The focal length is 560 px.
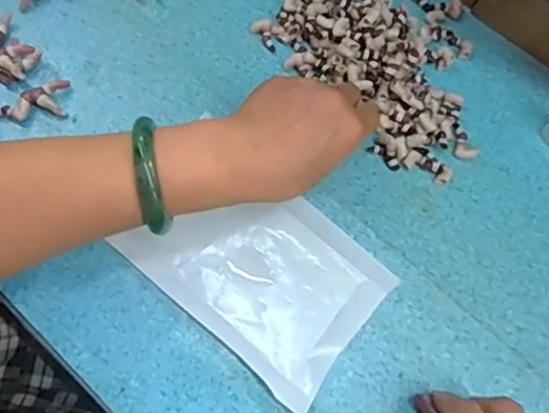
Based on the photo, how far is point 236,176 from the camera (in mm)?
336

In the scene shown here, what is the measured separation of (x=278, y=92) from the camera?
0.367 m

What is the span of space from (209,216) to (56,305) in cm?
12.3

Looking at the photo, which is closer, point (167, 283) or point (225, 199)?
point (225, 199)

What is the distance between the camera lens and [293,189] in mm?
360

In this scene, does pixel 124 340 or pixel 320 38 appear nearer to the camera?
pixel 124 340

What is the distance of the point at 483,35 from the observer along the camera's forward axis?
0.479 m

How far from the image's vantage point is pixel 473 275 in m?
0.433

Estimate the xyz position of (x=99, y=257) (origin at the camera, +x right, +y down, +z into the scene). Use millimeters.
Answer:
(-126, 35, 405)

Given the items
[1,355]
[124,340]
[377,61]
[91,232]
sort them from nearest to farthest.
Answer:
[91,232] → [124,340] → [377,61] → [1,355]

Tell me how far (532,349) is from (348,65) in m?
0.239

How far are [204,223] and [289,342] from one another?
10.1 cm

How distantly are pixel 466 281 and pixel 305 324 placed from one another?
0.122 m

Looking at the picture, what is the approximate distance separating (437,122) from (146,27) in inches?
9.72

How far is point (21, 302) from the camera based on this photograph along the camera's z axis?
1.290 feet

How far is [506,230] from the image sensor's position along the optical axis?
442mm

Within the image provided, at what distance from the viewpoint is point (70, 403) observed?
0.496 meters

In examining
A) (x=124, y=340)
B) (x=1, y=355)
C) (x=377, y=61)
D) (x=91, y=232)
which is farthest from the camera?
(x=1, y=355)

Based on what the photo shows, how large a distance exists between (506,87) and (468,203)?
0.108 meters

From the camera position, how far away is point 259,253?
42.0 centimetres

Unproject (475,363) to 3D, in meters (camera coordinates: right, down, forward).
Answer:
(0.136, 0.104, 0.419)

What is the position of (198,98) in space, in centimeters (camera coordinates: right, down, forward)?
(-6.1, -8.7, 43.7)

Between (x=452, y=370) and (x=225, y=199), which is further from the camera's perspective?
(x=452, y=370)
